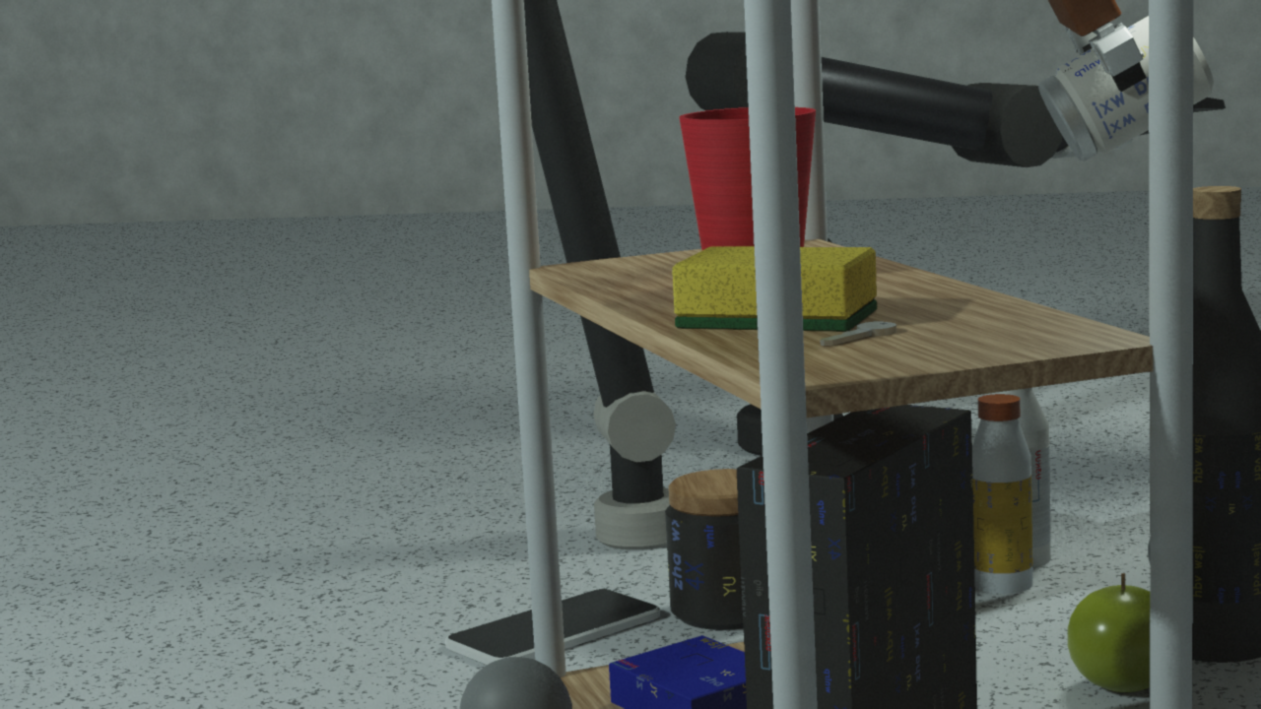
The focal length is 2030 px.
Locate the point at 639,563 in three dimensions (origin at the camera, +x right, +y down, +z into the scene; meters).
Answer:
(0.007, 0.163, 1.579)

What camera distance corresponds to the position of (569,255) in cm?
158.1

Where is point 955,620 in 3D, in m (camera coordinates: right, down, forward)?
(0.178, 0.146, 1.113)

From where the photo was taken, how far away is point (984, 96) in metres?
1.888

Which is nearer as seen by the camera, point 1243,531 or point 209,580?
point 1243,531

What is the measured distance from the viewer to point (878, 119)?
1.855 metres

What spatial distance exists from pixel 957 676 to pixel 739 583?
12.01 inches

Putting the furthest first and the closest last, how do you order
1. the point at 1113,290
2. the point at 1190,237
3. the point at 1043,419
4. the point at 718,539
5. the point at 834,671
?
the point at 1113,290, the point at 1043,419, the point at 718,539, the point at 834,671, the point at 1190,237

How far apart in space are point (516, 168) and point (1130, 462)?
78.0 cm

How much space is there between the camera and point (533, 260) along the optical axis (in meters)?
1.254

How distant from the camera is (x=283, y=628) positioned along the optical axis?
4.829 ft

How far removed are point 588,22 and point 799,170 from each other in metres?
2.541

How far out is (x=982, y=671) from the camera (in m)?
1.314

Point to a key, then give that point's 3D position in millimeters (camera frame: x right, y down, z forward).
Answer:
(861, 333), at (112, -10, 987)

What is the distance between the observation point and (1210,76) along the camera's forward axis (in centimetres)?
162.6

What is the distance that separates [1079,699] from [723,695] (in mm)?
230

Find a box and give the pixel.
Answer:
(681,677)

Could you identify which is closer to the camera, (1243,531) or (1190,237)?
(1190,237)

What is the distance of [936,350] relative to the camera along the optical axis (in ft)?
3.127
